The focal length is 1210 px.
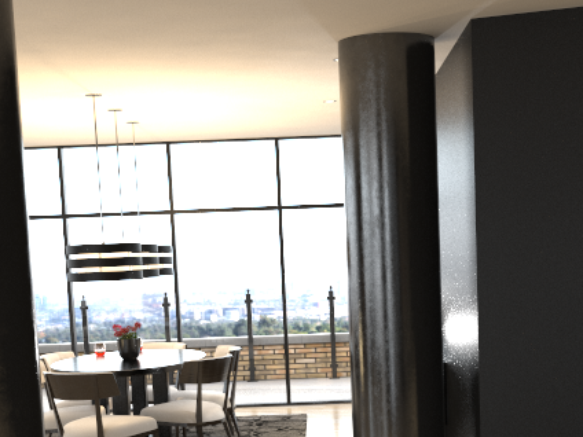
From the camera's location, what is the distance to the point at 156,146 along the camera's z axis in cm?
1270

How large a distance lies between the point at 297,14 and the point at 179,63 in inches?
62.9

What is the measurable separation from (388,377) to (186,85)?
9.46 feet

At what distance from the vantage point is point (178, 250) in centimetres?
1265

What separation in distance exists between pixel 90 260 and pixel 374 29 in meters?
2.96

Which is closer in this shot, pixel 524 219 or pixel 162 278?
pixel 524 219

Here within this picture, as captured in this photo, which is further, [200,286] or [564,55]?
[200,286]

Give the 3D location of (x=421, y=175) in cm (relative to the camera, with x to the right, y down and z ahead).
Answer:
(73, -24, 697)

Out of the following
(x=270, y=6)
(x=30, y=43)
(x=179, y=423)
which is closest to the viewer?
(x=270, y=6)

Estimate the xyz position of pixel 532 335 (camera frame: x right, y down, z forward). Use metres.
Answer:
(1.29, 0.62, 6.43)

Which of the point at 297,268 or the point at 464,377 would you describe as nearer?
the point at 464,377

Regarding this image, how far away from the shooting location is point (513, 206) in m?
6.49

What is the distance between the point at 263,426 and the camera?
429 inches

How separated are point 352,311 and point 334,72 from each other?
1.97m

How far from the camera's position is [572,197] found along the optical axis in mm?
6368

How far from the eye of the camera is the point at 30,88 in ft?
28.3

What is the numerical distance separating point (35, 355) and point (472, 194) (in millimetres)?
3462

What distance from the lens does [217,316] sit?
41.4 feet

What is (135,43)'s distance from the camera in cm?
703

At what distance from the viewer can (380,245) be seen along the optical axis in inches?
272

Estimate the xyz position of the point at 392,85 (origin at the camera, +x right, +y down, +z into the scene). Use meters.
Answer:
(0.56, -0.72, 6.93)

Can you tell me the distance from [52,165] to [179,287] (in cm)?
176

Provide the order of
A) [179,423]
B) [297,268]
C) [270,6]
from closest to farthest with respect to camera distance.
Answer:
[270,6] < [179,423] < [297,268]
